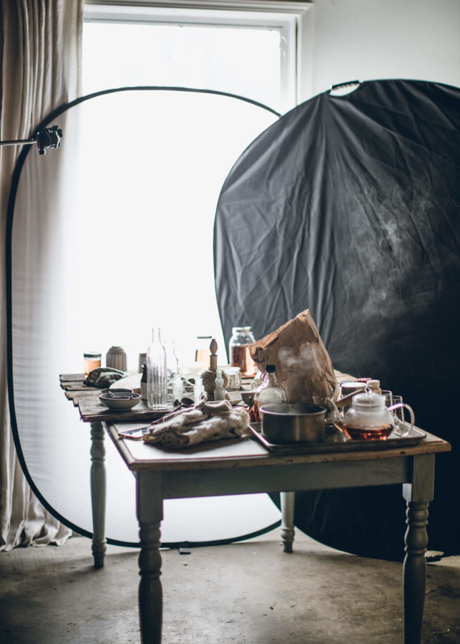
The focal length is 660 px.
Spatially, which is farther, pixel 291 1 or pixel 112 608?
pixel 291 1

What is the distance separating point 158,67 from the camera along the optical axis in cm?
286

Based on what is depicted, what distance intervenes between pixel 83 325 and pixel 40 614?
111 centimetres

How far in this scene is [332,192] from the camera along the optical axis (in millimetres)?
2745

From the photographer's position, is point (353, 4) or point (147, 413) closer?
point (147, 413)

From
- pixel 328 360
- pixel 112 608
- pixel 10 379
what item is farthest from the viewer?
pixel 10 379

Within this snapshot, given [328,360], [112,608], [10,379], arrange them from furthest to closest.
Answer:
[10,379], [112,608], [328,360]

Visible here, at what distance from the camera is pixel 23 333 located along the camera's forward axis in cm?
267

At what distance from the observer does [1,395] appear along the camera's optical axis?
268 centimetres

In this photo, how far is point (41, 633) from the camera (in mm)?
2019

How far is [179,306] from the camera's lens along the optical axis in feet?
9.31

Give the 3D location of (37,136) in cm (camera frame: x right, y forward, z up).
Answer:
(-65, 222, 63)

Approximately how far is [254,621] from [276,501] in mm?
706

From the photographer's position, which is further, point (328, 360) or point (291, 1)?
point (291, 1)

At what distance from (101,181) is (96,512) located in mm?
1325

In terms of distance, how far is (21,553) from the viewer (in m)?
2.61

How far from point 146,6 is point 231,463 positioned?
7.01 ft

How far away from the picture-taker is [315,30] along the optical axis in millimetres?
2928

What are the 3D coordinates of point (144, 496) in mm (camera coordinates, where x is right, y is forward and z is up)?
(-194, 1492, -393)

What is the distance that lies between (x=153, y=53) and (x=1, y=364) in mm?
1483

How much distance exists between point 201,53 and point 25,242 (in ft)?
3.71

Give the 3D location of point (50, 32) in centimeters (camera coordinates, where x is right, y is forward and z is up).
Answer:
(-72, 263, 117)

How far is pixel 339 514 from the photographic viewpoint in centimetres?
259
